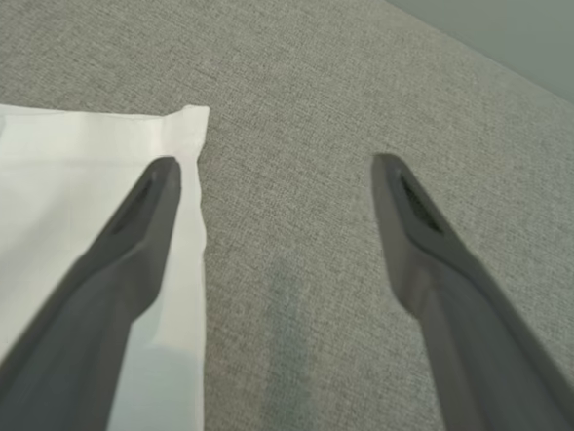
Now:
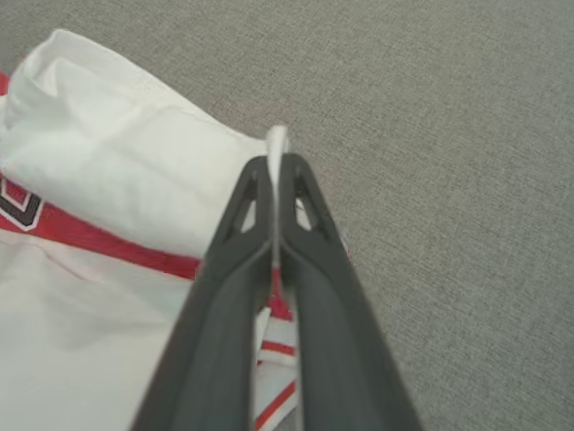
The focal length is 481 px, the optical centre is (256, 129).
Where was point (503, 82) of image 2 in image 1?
hidden
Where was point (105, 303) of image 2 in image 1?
out of view
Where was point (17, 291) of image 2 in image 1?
out of view
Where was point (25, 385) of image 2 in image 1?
out of view
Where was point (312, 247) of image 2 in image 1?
on the gripper
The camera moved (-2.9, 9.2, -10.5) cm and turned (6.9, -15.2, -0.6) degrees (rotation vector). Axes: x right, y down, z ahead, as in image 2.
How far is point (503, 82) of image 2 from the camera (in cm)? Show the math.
In image 1: hidden, so can't triangulate
Estimated depth ≈ 28.2 cm
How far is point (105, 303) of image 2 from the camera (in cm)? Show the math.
In image 1: out of view, so can't triangulate
Estimated depth ≈ 21.1 cm
